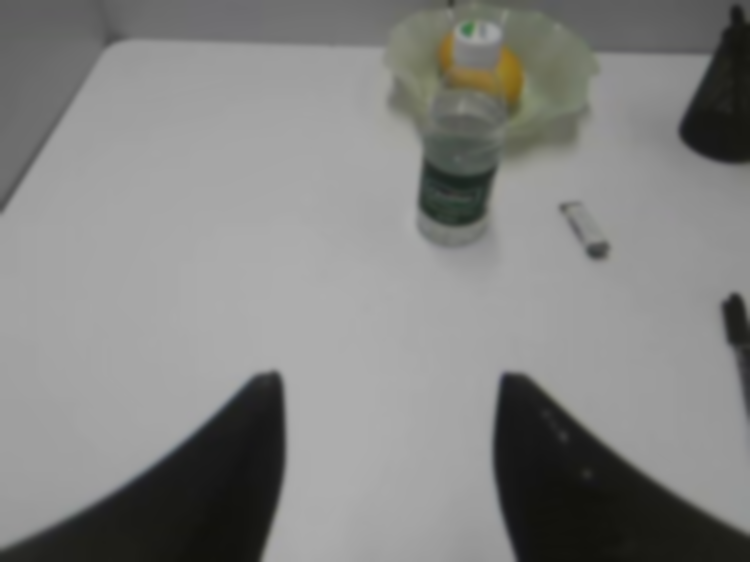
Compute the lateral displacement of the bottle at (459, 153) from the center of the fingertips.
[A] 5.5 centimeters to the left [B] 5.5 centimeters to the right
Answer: B
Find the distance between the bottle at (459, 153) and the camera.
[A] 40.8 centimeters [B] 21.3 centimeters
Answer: A
